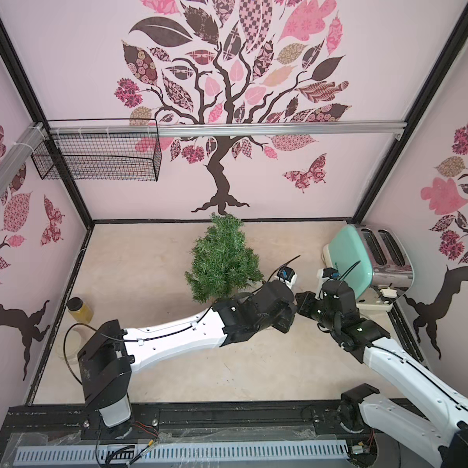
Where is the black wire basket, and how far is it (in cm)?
(141, 158), 83.9 cm
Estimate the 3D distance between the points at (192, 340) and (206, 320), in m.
0.05
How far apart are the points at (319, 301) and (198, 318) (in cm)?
37.8
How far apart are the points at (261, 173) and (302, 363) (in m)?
0.70
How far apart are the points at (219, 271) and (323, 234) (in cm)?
64.4
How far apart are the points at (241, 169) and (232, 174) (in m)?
0.04
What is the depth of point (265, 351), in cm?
88.5
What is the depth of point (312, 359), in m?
0.86
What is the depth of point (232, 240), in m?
0.63
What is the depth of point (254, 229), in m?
1.23
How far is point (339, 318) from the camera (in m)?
0.62
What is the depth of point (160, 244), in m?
1.17
